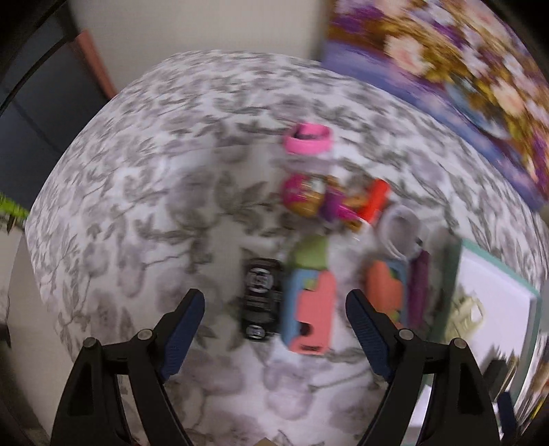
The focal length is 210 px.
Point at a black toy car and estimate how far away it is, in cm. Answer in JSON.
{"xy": [261, 299], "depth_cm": 15.6}
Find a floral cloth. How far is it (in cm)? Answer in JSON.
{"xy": [157, 203], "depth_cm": 22.1}
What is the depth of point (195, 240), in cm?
20.3
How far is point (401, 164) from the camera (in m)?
0.218
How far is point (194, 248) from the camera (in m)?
0.200
